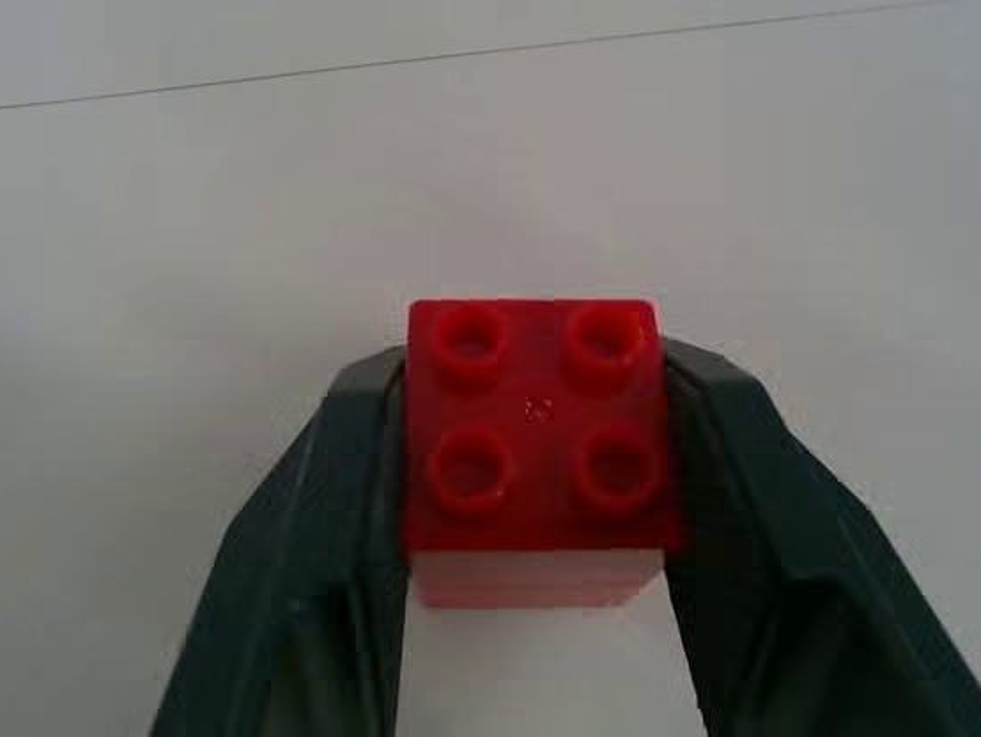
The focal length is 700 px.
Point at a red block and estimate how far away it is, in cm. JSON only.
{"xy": [535, 395], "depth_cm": 7.8}
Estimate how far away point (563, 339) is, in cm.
7.9
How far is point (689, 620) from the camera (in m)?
0.073
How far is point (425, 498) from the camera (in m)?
0.075
